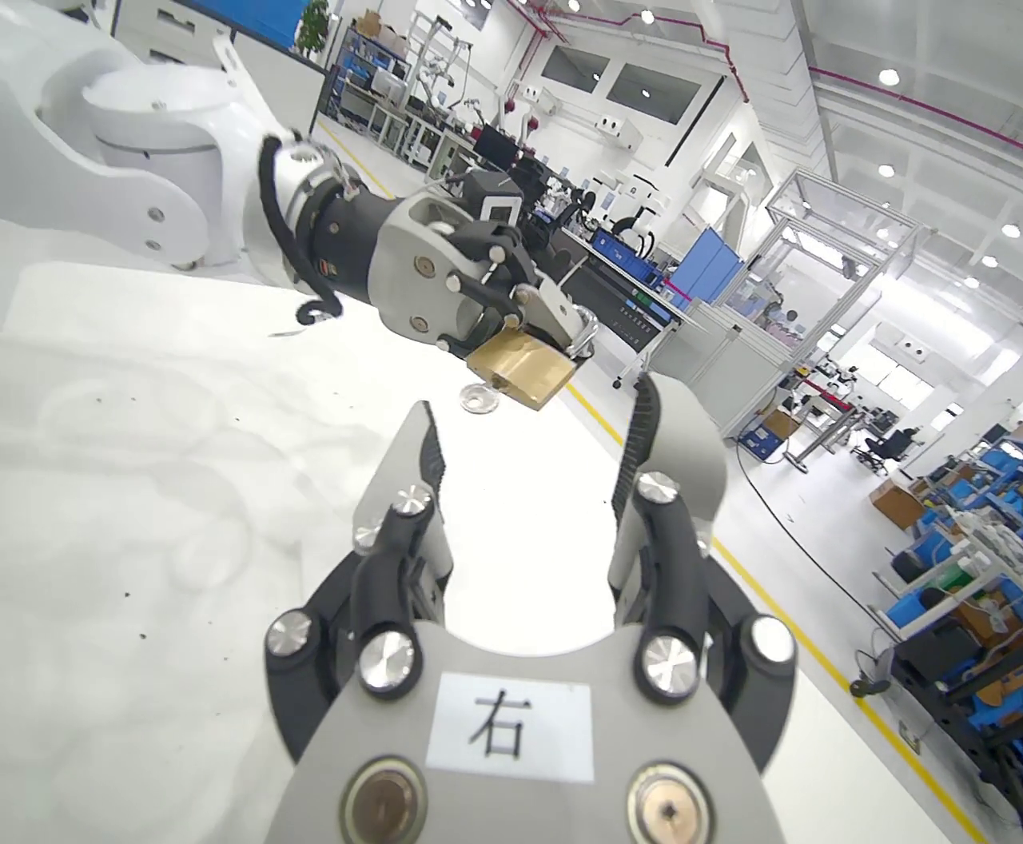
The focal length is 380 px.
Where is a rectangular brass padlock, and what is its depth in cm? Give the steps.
Location: (513, 361)
Edge pixels: (482, 344), (559, 389)
Size in pixels = √((559 − 482)² + (389 − 344)²) = 89 px
Real size ≈ 4.9 cm
Distance from the camera = focal length × real size ÷ size in pixels = 380 × 4.9 ÷ 89 = 20.9 cm
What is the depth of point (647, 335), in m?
3.079
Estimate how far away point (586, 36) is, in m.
6.270
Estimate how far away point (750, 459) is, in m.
3.481
